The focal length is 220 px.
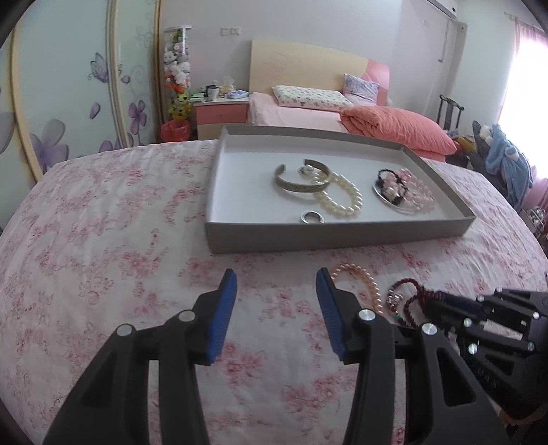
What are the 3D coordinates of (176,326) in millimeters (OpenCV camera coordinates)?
(-36, 38, 68)

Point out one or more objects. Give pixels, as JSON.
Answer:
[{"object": "ring", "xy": [313, 215]}]

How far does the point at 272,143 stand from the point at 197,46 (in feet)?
6.50

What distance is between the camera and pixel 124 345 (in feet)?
0.18

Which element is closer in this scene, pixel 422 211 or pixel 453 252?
pixel 453 252

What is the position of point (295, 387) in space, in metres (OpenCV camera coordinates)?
(0.013, 0.102, 0.106)

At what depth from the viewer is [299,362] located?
11.9 centimetres

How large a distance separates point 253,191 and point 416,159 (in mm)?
296

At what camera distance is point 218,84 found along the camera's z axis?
1.72 metres

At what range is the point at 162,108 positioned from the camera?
1.74 m

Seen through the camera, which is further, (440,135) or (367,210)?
(440,135)

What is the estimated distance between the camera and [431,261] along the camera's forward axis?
185 millimetres

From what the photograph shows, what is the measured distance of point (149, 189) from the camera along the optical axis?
0.23m

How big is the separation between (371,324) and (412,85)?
3022 millimetres

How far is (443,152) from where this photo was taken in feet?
3.46

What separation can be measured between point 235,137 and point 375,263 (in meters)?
0.25

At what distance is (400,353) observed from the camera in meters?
0.06

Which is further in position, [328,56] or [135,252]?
[328,56]
